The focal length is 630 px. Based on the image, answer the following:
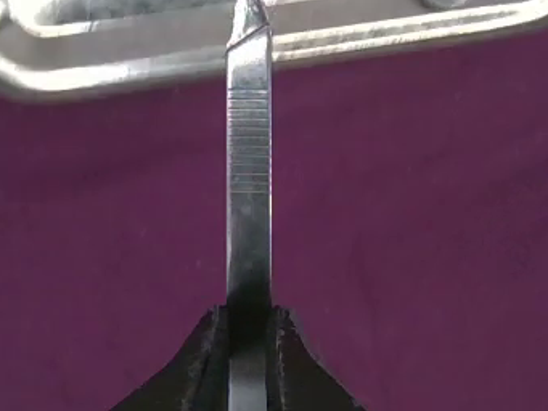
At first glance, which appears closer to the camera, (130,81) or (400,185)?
(130,81)

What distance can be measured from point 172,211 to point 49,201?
4.8cm

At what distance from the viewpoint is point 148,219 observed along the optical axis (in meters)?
0.253

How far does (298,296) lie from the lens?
0.886 feet

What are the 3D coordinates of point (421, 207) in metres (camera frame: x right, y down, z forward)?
(0.062, 0.001, 0.263)

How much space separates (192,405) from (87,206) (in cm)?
17.4

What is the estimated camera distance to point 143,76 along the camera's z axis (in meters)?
0.233

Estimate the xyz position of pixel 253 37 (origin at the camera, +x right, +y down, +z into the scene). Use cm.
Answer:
(-0.4, -3.3, 12.4)

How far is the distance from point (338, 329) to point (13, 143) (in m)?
0.154

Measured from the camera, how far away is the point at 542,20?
23.9 cm

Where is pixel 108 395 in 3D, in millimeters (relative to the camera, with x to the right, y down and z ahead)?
(-73, 84, 276)

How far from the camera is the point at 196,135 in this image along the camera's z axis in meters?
0.244

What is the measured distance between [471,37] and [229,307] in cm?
16.2

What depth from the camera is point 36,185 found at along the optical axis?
0.244 m

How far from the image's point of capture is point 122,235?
0.254 m

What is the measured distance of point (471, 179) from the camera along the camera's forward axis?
0.261 metres

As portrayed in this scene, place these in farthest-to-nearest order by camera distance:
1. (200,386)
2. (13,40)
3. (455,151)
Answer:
(455,151) > (13,40) > (200,386)

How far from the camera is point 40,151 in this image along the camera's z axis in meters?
0.240

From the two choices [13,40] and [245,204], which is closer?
[245,204]

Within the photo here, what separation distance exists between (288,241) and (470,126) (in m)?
0.088

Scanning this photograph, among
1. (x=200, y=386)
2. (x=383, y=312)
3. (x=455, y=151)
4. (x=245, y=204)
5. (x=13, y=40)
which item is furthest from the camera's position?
(x=383, y=312)

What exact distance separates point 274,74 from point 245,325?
0.425 ft

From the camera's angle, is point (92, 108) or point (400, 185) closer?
point (92, 108)
